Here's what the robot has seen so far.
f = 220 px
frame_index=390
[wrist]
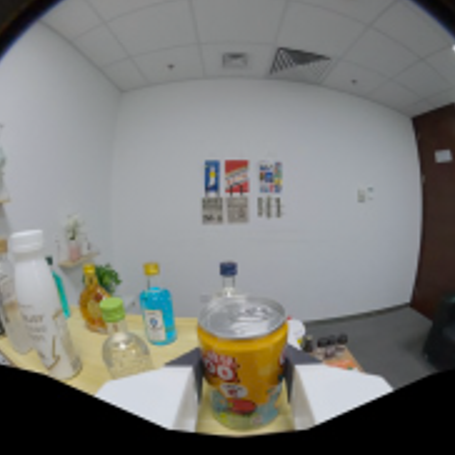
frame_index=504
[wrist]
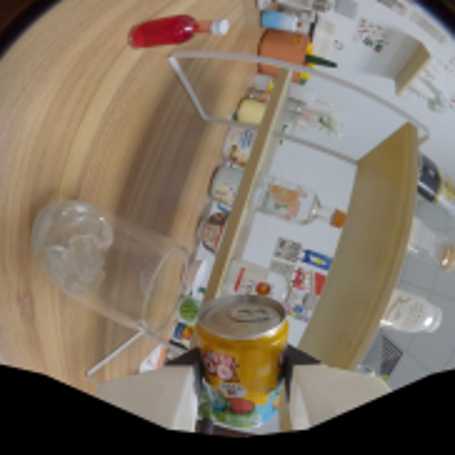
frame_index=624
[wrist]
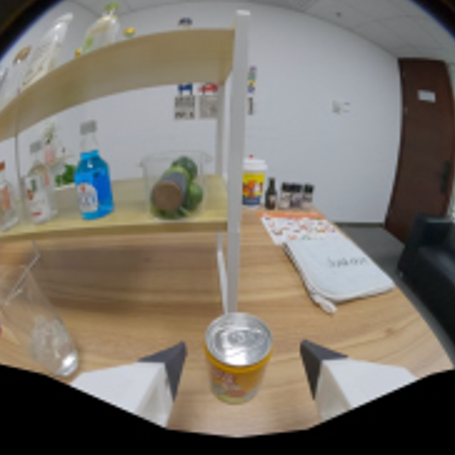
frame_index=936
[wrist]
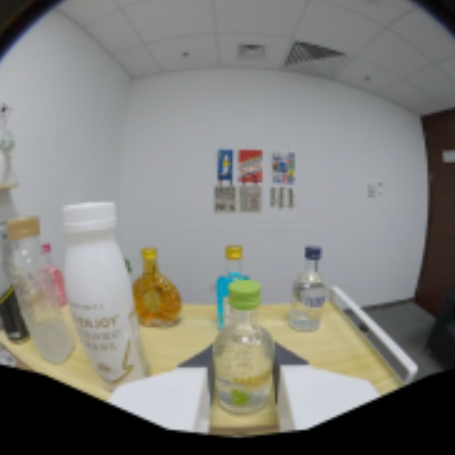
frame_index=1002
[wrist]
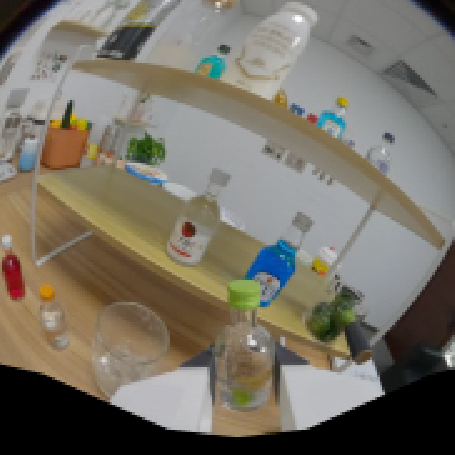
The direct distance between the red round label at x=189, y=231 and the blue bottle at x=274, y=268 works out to 8.5 cm.
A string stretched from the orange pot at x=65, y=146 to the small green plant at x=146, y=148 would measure 79.0 cm.
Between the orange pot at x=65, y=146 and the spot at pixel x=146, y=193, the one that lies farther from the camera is the orange pot at x=65, y=146.
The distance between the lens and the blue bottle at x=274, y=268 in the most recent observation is 19.5 cm.
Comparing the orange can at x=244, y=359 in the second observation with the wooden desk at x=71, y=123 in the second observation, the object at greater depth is the wooden desk.
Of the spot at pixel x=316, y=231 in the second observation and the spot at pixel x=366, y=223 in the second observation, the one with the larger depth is the spot at pixel x=316, y=231 in the second observation.
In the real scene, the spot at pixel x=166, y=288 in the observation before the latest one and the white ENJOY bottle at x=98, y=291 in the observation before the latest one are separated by 12.4 cm, point to point.
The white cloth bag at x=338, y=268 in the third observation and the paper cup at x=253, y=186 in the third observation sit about 35.3 cm from each other.
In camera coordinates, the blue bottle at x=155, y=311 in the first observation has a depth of 21.8 cm.
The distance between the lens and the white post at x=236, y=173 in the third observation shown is 16.9 cm.
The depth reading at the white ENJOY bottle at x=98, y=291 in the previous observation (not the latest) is 11.3 cm.
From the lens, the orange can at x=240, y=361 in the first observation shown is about 9.8 cm away.
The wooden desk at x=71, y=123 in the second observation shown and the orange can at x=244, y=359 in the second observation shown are 21.7 cm apart.
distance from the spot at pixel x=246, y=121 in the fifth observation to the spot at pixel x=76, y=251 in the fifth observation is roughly 37.7 cm
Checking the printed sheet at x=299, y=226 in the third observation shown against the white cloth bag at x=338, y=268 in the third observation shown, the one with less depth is the white cloth bag.
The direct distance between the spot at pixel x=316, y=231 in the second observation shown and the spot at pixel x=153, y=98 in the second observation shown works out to 193.7 cm.
